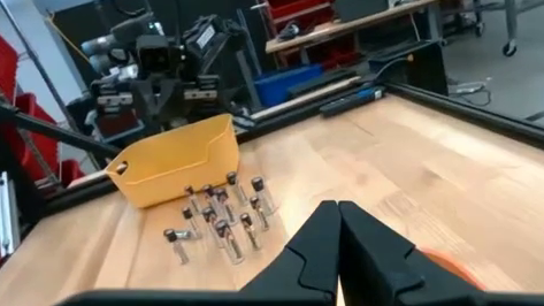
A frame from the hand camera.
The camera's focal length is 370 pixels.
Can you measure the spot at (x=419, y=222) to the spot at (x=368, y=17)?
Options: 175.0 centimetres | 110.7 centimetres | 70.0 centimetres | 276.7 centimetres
276.7 centimetres
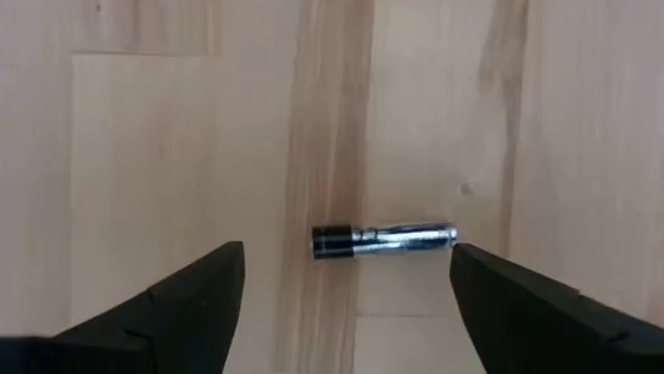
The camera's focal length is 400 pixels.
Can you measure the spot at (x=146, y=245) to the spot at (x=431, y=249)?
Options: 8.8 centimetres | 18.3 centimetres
8.8 centimetres
